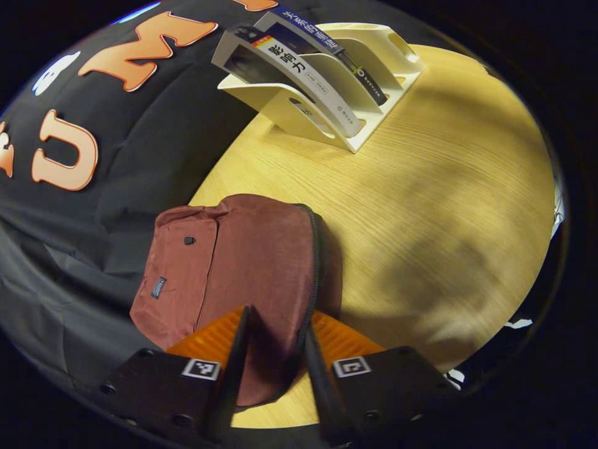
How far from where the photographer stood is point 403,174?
213mm

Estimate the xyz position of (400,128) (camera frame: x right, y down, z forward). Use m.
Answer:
(0.155, -0.157, 0.234)

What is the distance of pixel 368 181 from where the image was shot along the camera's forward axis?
0.787ft

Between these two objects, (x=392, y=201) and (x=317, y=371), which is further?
(x=392, y=201)

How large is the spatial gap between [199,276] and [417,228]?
27.7 cm

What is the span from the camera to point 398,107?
0.803ft

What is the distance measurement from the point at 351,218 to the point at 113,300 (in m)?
0.852

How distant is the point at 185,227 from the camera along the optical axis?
315 mm

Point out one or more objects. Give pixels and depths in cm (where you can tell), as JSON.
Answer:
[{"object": "wooden table", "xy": [430, 206], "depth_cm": 18.1}, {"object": "maroon schoolbag", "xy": [235, 262], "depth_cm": 19.7}, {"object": "black cloth wall", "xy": [130, 156], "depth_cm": 41.4}, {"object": "dark blue book", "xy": [329, 50]}, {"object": "white-spined book", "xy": [304, 75]}, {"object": "white bookshelf rack", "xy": [392, 68]}]

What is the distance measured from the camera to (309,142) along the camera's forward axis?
34.5 centimetres

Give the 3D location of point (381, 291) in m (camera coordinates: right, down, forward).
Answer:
(0.085, 0.074, 0.177)

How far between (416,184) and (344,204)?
97mm

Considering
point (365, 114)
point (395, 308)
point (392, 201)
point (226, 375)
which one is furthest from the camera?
point (365, 114)

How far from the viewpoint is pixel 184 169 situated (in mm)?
567

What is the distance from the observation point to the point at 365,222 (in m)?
0.222

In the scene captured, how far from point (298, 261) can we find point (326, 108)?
0.219 metres

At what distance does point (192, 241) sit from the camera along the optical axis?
286 mm

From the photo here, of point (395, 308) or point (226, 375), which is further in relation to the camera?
point (395, 308)
